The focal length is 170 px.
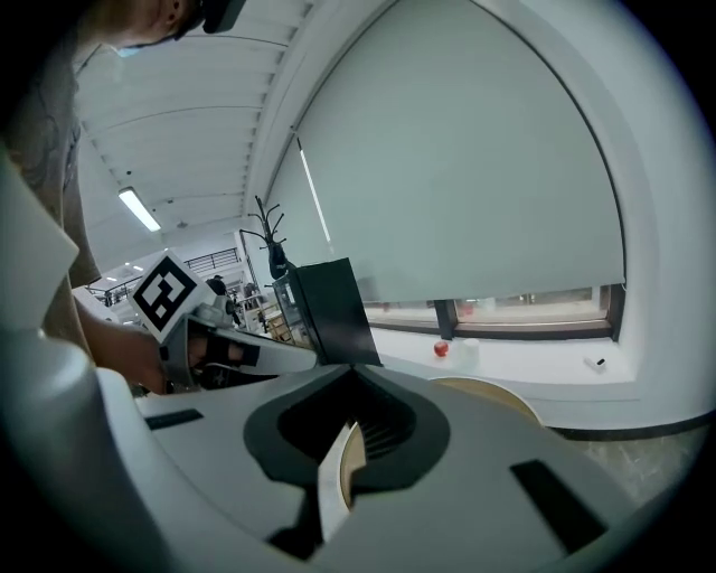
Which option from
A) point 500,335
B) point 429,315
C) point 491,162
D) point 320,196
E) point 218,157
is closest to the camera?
point 491,162

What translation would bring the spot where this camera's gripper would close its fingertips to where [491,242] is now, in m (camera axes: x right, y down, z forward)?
(0.578, -0.233, 0.496)

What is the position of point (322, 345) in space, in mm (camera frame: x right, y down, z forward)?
(-182, 319, 855)

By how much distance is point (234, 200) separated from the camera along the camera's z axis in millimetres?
2645

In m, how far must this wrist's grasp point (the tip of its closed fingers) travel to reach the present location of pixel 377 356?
1.108

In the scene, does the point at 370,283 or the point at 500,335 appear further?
the point at 370,283

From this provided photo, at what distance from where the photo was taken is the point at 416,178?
0.755 meters

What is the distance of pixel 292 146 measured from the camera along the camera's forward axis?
1492 mm

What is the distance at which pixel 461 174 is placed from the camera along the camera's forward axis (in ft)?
1.960

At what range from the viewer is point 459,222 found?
68.2 centimetres

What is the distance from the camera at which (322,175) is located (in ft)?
4.180

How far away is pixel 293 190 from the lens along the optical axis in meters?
1.722

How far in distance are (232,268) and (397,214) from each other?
7.553 m

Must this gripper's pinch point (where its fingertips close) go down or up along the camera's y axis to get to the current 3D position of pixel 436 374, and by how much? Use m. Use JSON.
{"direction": "down", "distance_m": 0.412}

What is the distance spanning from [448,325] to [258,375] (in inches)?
40.01

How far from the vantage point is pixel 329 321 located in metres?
0.899

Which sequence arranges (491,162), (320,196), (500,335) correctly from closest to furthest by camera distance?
(491,162)
(500,335)
(320,196)

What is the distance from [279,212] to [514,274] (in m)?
2.624

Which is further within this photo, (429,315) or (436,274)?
(429,315)

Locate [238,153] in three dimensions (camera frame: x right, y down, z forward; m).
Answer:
(-1.611, -1.778, 1.682)

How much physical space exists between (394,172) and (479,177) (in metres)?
0.449

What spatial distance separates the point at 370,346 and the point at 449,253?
737 mm

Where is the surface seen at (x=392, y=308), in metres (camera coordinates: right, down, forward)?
(0.331, 0.227, 1.593)

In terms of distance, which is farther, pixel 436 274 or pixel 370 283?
pixel 370 283

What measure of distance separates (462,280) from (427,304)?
50.5 cm

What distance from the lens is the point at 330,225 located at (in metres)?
1.401

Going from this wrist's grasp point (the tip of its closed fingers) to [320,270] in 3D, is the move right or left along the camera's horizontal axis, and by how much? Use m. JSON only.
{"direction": "left", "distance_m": 0.192}
